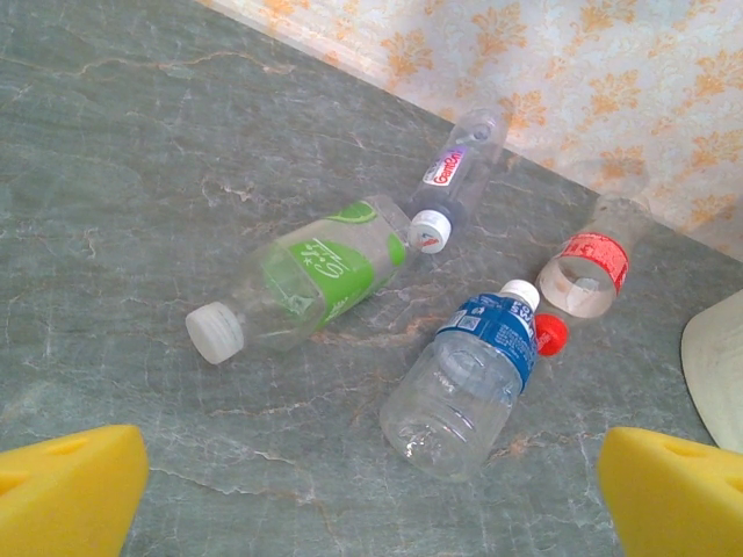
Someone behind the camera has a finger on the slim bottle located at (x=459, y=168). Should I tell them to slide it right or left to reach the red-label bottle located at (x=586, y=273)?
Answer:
Right
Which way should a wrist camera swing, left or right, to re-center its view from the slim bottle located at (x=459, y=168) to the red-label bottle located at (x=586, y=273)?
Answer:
Right
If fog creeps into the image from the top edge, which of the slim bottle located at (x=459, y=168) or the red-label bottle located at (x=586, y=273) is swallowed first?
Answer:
The slim bottle
